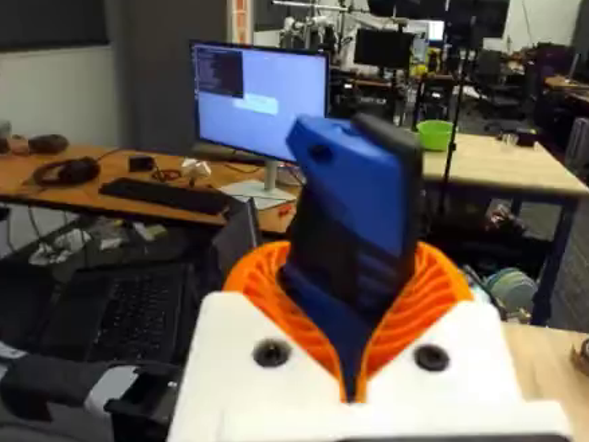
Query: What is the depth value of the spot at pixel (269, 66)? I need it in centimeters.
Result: 159.3 centimeters
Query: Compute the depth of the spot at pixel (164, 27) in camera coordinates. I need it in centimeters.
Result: 316.3 centimeters
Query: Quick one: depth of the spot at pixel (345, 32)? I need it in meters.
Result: 5.453 meters
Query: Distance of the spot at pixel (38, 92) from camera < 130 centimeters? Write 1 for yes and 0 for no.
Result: 0
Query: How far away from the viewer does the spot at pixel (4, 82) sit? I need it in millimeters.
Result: 2558 millimeters
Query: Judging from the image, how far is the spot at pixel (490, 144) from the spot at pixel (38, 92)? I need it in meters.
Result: 2.569 meters
